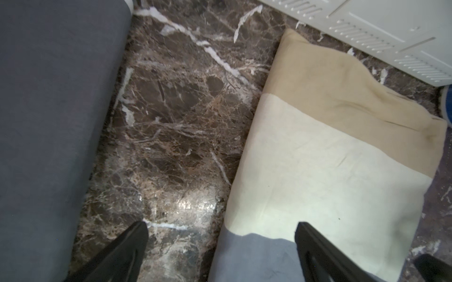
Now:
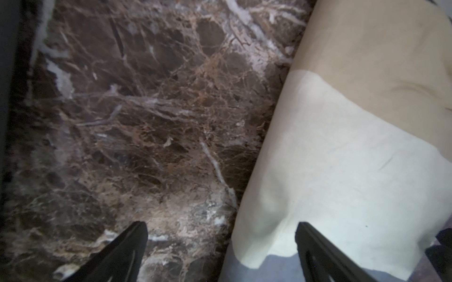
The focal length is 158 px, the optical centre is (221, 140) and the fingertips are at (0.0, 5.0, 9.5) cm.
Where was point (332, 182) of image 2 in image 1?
[301, 174]
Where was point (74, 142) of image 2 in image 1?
[131, 153]
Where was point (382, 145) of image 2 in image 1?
[335, 146]
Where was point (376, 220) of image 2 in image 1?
[346, 213]
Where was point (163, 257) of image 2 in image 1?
[183, 245]
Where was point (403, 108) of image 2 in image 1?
[348, 119]
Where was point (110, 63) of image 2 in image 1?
[156, 104]
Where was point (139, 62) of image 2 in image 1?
[172, 103]
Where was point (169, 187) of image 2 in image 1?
[189, 185]
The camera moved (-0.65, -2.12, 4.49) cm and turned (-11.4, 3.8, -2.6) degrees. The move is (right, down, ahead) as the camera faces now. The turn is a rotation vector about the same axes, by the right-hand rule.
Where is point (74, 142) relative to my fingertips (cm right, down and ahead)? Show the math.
Same point in image 1: (131, 153)
Lens distortion: small
Corrected for the turn = (131, 153) rotated by (11.4, -3.8, 2.6) degrees = (116, 117)
Shift in x = 116 - 74 = 42 px
Pixels from centre = 116 - 221 = -105 px
Depth = (focal length * move right - pixels from centre * move ahead) / shift = (158 * (-0.65) - (-105) * 4.49) / 42 = (-102.7 - (-471.45)) / 42 = 368.75 / 42 = 8.8 cm
Right of the camera = (x - centre x) * depth / focal length = (74 - 221) * 8.8 / 158 = -8.2 cm
Down from the camera = (y - centre y) * depth / focal length = (142 - 140) * 8.8 / 158 = 0.1 cm
From the fingertips = (right, down, depth) - fingertips = (-8.2, 0.1, 8.8) - (0.0, 5.0, 9.5) = (-8.2, -4.9, -0.7) cm
Would the fingertips close on that exact spot? no
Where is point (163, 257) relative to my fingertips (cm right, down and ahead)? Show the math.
Same point in image 1: (183, 245)
Lens distortion: small
Corrected for the turn = (183, 245) rotated by (11.4, -3.8, 2.6) degrees = (172, 204)
Shift in y = 204 - 257 = -53 px
Pixels from centre = 204 - 140 = 64 px
Depth = (focal length * move down - pixels from centre * move ahead) / shift = (158 * (-2.12) - 64 * 4.49) / (-53) = (-334.96 - 287.36) / (-53) = -622.32 / (-53) = 11.7 cm
Right of the camera ≈ -4.3 cm
Down from the camera ≈ 8.1 cm
From the fingertips = (right, down, depth) - fingertips = (-4.3, 8.1, 11.7) - (0.0, 5.0, 9.5) = (-4.3, 3.1, 2.2) cm
Would the fingertips close on that exact spot? no
